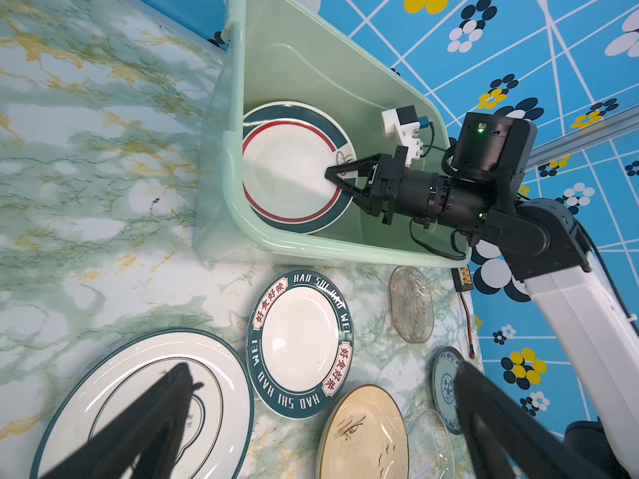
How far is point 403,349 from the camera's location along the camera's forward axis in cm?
53.8

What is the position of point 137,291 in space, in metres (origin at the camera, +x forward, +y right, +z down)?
(0.297, -0.198, 0.051)

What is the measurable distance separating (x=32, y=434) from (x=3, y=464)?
2.0 centimetres

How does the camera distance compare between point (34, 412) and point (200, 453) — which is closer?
point (34, 412)

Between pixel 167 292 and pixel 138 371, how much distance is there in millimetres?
76

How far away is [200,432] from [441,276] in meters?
0.592

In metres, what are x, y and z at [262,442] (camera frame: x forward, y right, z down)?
(0.346, -0.070, 0.232)

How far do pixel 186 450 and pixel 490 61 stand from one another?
71.9 cm

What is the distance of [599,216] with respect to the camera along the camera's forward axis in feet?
2.024

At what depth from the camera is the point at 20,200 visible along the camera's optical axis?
255 mm

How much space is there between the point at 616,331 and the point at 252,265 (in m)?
0.397

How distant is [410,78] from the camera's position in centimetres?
51.7

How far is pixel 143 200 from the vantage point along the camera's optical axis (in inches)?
12.44

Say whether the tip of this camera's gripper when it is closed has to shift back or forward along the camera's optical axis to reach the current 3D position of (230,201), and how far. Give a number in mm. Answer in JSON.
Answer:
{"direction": "forward", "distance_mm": 83}

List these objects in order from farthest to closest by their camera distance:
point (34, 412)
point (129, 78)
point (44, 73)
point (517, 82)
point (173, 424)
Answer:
point (517, 82) > point (129, 78) > point (44, 73) > point (34, 412) > point (173, 424)

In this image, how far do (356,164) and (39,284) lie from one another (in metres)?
0.353

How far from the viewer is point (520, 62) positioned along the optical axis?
0.485m

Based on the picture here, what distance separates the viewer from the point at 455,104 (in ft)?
1.898

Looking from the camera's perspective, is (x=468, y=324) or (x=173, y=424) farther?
(x=468, y=324)

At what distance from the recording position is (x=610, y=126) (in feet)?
1.969

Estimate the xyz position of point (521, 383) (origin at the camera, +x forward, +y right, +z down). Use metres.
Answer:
(0.693, 0.508, 0.337)

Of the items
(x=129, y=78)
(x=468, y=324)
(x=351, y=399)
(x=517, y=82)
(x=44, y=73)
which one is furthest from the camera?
(x=468, y=324)

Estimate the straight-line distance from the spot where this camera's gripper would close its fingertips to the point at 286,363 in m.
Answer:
0.309

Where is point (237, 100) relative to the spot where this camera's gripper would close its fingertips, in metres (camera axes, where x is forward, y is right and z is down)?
(0.100, -0.062, -0.143)

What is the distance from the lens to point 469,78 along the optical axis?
52.1cm

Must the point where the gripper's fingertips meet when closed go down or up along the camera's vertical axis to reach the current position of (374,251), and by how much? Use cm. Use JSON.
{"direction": "up", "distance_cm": 3.5}
